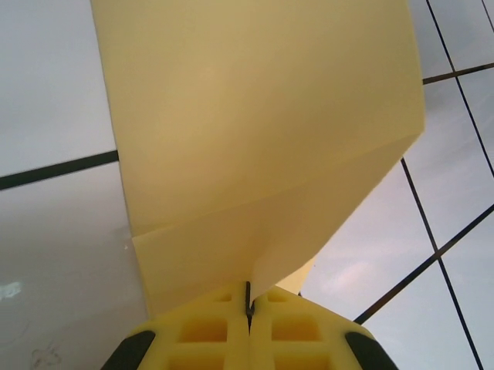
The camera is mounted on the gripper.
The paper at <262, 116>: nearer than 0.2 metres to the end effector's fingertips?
yes
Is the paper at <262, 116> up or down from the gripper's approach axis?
up
